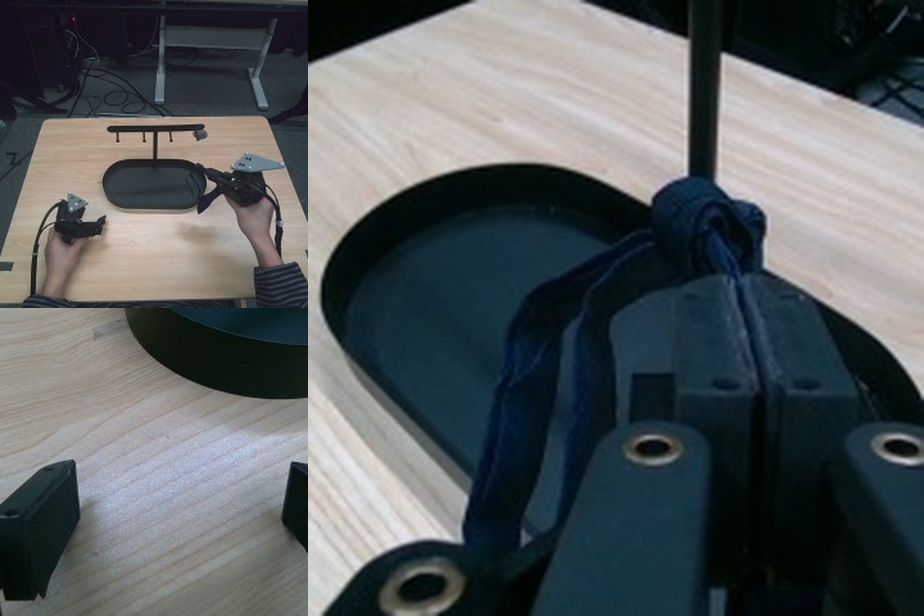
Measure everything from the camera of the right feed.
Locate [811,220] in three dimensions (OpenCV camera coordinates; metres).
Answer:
(0.110, -0.049, 0.392)

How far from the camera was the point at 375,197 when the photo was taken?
43.5 centimetres

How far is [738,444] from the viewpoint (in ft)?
0.26

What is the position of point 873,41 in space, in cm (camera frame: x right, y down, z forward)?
(62.1, -64.4, 166.8)

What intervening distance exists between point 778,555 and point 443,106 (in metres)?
0.48

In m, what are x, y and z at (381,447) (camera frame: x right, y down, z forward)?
(-0.096, 0.058, 0.304)

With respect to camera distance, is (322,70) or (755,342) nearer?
(755,342)

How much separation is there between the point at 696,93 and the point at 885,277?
0.16 metres

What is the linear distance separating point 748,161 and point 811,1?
1.24 metres

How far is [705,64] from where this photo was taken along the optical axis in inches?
10.04

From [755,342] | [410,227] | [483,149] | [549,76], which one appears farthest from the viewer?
[549,76]

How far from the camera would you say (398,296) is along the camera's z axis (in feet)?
1.20

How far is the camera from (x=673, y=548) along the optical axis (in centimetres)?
5.8

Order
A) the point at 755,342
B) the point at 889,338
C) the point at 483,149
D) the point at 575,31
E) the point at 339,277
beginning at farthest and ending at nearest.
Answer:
the point at 575,31
the point at 483,149
the point at 339,277
the point at 889,338
the point at 755,342

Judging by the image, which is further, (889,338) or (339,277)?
(339,277)

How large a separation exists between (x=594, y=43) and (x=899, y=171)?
27.1 cm

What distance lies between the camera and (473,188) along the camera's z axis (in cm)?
39.9

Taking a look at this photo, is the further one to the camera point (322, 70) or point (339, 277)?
point (322, 70)

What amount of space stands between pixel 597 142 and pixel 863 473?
419mm

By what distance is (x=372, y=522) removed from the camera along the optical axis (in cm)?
27.9

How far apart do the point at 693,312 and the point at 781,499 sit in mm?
29

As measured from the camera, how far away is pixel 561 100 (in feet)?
1.66

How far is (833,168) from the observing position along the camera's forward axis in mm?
426
